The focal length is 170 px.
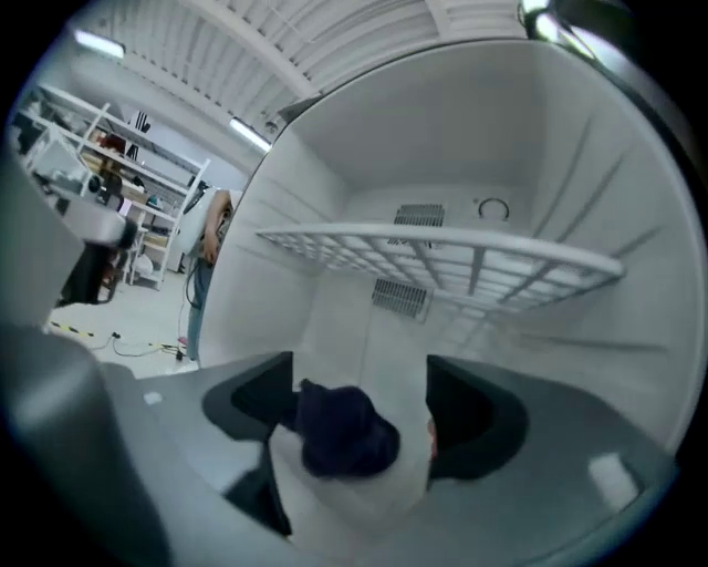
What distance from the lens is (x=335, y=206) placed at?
13.12 inches

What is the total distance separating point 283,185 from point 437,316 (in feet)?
1.013

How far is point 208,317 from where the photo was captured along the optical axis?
199 millimetres

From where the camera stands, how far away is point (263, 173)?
21.6cm

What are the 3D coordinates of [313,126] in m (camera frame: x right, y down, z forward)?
(-0.064, -0.236, 0.205)

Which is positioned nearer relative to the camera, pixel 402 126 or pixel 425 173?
pixel 402 126

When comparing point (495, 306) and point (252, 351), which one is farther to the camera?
point (252, 351)

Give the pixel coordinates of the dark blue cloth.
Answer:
(345, 432)

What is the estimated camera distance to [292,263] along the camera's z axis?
0.289m

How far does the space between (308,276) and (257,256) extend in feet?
0.349

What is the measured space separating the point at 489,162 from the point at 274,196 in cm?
32.0

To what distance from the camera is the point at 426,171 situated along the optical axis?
0.229 meters

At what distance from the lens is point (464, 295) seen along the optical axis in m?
0.193

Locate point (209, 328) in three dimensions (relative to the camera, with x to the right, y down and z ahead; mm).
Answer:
(-220, 77, 201)

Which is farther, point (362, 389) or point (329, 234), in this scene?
point (362, 389)

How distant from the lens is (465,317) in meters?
0.186

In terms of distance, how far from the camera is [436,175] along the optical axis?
228 mm

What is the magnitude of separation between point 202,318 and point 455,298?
358 millimetres
